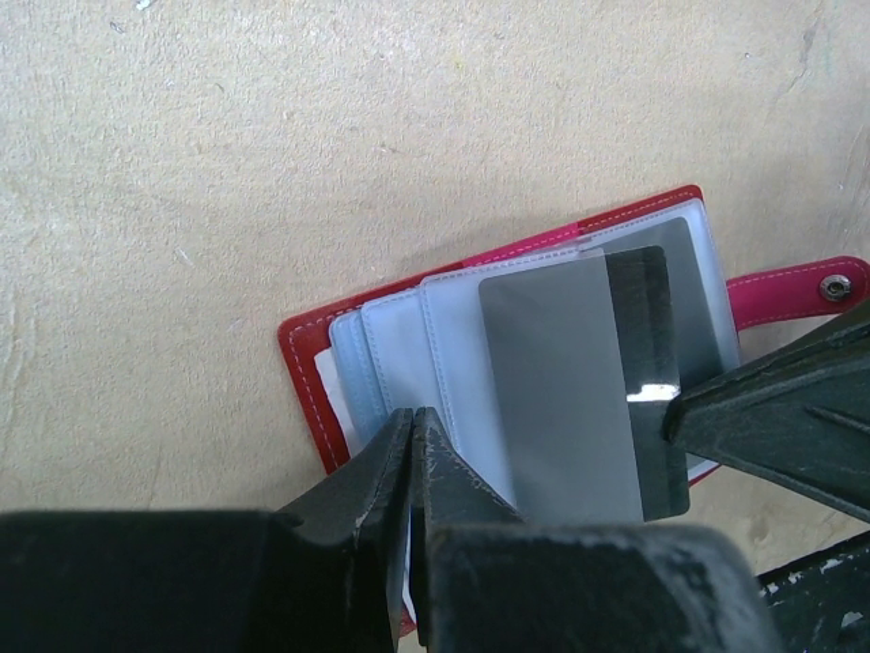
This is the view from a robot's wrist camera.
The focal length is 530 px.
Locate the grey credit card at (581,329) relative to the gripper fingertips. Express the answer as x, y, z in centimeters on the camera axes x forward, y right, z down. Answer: [0.6, 4.9, -2.5]
